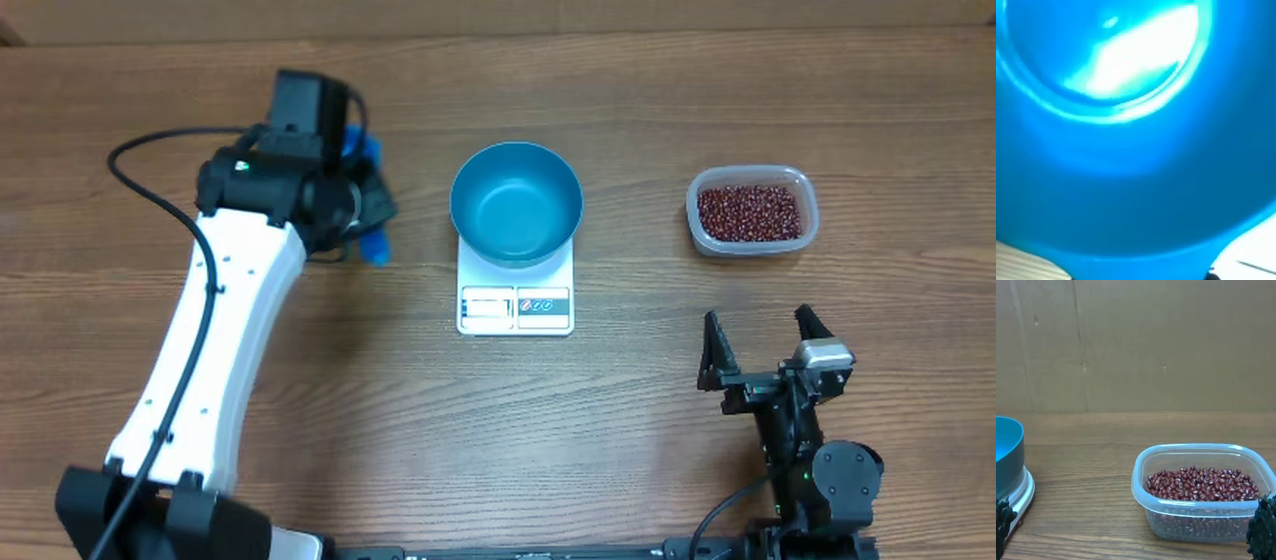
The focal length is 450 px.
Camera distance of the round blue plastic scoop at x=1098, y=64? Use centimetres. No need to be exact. About 11 centimeters
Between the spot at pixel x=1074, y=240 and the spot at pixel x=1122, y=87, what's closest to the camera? The spot at pixel x=1074, y=240
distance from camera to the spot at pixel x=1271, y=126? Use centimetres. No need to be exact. About 9 centimeters
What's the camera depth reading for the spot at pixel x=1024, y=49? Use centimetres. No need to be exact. About 11 centimeters
